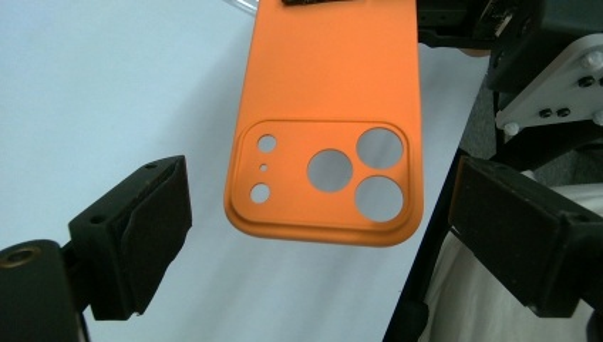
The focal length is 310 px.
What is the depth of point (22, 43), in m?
0.251
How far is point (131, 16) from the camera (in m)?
0.272
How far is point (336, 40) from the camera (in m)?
0.134
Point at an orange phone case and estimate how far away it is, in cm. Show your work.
Position in the image: (332, 86)
Endpoints: (238, 123), (420, 123)
Span in the image = 420 - 238 = 182 px
Actual span ≈ 7.1 cm
Depth = focal length * actual span / span in the image = 310 * 7.1 / 182 = 12.1 cm
